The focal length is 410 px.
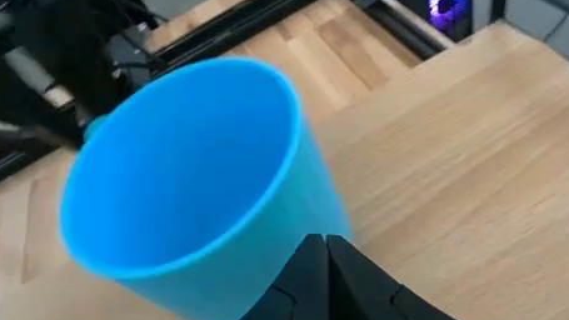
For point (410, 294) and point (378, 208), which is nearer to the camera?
point (410, 294)

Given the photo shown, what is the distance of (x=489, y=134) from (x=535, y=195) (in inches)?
1.62

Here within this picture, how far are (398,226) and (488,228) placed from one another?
39 millimetres

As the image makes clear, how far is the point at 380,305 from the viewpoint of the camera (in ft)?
0.217

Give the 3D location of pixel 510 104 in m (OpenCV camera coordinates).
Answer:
(0.119, -0.029, 0.211)

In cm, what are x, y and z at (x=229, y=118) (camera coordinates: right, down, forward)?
(-2.2, -1.7, 16.7)

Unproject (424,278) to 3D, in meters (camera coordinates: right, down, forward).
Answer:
(0.060, 0.051, 0.170)

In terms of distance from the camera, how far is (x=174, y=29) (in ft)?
2.315

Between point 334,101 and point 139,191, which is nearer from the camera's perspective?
point 139,191

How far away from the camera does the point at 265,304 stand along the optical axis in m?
0.066

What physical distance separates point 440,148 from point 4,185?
2.096 ft

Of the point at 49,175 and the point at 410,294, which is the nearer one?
the point at 410,294

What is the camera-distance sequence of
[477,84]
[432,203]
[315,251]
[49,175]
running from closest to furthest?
[315,251]
[432,203]
[477,84]
[49,175]

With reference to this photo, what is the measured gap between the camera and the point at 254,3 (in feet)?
2.121

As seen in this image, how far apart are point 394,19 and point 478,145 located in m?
0.353

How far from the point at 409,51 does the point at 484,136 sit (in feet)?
1.003

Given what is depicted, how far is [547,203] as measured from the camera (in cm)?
17.1

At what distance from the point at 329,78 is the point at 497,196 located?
342mm

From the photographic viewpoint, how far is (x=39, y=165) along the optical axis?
1.979ft

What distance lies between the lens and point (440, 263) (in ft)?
0.563

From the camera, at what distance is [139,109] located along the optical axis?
157mm

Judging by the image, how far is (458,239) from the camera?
0.575 feet

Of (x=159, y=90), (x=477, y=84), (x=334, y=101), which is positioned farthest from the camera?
(x=334, y=101)
